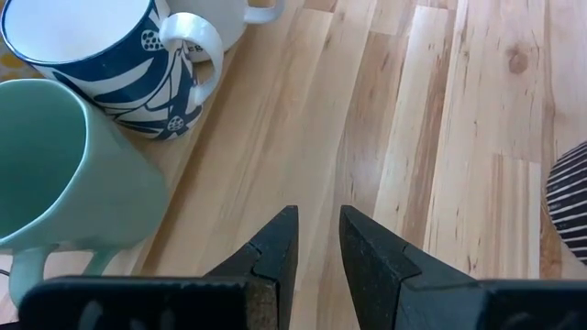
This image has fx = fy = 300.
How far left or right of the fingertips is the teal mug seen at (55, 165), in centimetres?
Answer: That's 17.2 cm left.
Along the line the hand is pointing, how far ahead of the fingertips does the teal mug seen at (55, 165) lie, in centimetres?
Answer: The teal mug seen at (55, 165) is 8.9 cm ahead.
